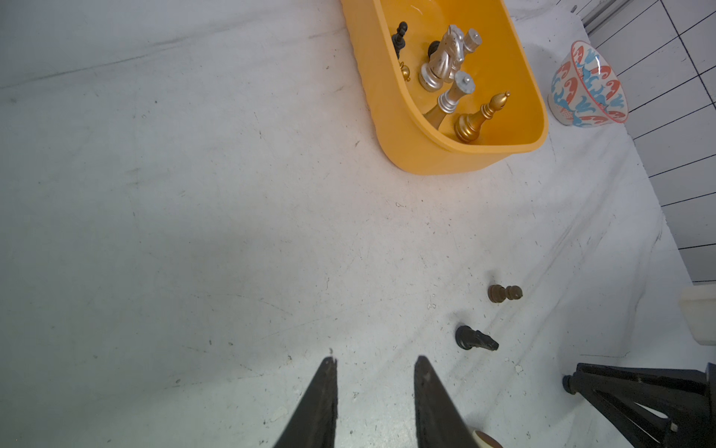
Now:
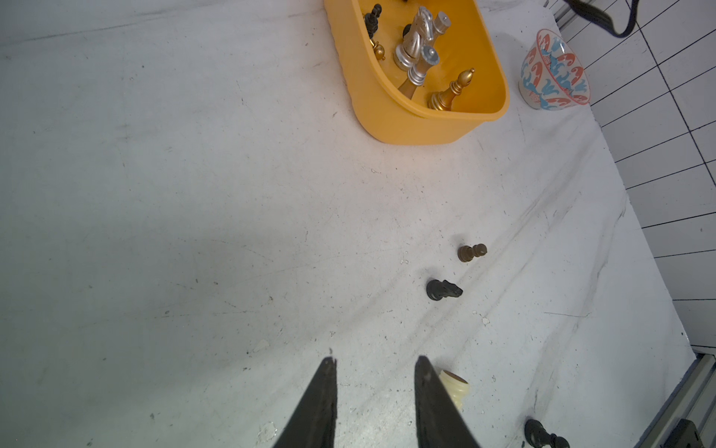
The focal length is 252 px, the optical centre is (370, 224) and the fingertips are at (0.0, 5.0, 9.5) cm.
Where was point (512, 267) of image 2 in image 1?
[545, 304]
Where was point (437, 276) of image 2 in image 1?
[467, 321]
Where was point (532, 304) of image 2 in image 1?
[567, 346]
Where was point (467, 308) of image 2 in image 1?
[498, 355]
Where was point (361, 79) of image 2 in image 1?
[387, 108]
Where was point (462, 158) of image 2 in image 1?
[491, 185]
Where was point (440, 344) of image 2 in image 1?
[471, 399]
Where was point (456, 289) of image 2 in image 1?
[490, 342]
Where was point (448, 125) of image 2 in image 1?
[478, 158]
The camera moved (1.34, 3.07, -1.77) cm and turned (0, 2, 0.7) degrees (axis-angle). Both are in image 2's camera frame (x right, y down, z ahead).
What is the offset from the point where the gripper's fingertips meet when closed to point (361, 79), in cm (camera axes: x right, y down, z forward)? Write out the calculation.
Same point in image 1: (387, 108)
Lens distortion: small, but non-square pixels can throw off triangulation
Depth by eye: about 21.0 cm
Right of the camera: about -0.7 cm
Down from the camera: about -11.3 cm
From the fingertips = (right, down, depth) - fingertips = (-0.7, -11.3, 21.0) - (0.0, 5.0, 9.5) = (-0.7, -16.3, 11.5) cm
Between the fingers? no
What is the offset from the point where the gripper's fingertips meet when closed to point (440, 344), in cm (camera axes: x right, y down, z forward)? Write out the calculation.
Same point in image 1: (471, 399)
Lens distortion: small
With the camera's turn undone = (471, 399) rotated by (0, -2, -0.7) degrees = (463, 395)
Shift in y = 395 - 344 = 51 px
Pixels from centre = 395 - 224 = 171 px
Depth = (focal length * move down - pixels from centre * move ahead) / shift = (252 * 3.07 - 171 * (-1.77)) / 51 = (773.64 - (-302.67)) / 51 = 1076.31 / 51 = 21.1 cm
Right of the camera: about 5.9 cm
Down from the camera: about 9.4 cm
From the fingertips = (right, down, depth) - fingertips = (5.9, 9.4, 21.1) - (0.0, 5.0, 9.5) = (5.9, 4.4, 11.6) cm
Between the fingers? no
